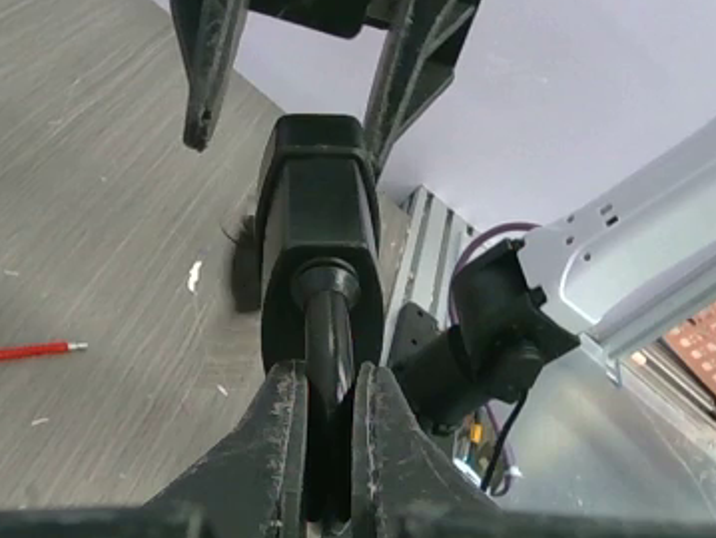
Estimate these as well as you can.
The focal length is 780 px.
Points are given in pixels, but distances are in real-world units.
the point at (x=567, y=6) to the point at (x=32, y=14) straight line = 47.2 centimetres.
less depth (the point at (x=495, y=365) vs the point at (x=278, y=64)) = The point at (x=495, y=365).
camera-to-point at (x=280, y=363) distance = 14.3 centimetres.
camera-to-point at (x=683, y=477) distance = 85.0 centimetres.
